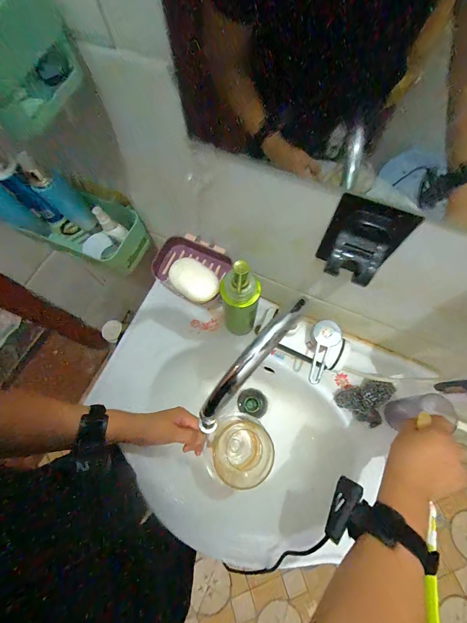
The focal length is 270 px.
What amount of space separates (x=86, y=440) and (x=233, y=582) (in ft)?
1.199

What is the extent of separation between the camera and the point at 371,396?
476 mm

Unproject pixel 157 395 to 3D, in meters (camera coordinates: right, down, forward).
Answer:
(-0.156, 0.173, 0.544)

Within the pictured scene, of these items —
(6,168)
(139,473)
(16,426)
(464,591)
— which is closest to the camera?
(16,426)

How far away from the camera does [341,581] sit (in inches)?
10.18

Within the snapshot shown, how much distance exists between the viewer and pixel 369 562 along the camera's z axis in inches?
10.28

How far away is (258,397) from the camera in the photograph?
0.636 meters

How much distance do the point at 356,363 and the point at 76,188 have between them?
58.1 cm

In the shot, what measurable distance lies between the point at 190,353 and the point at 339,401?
0.303m

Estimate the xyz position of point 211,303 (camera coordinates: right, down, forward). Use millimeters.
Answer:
(-48, -17, 574)

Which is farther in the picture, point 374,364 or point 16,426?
point 374,364

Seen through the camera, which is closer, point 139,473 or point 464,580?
point 139,473

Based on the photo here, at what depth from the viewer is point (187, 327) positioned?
56.6 cm

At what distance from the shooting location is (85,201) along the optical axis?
1.516ft

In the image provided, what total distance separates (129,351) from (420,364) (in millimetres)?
558

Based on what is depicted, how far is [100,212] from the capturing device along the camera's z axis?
0.420m

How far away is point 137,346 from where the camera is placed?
0.539 metres

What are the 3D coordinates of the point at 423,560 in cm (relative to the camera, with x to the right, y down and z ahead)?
(19.1, 24.9, 26.6)

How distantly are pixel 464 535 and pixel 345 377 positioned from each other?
3.798 ft

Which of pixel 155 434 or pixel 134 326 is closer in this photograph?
pixel 155 434

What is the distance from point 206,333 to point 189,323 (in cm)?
4.2

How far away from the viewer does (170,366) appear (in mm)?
550

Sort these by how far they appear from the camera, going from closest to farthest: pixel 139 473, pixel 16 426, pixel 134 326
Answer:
pixel 16 426, pixel 139 473, pixel 134 326
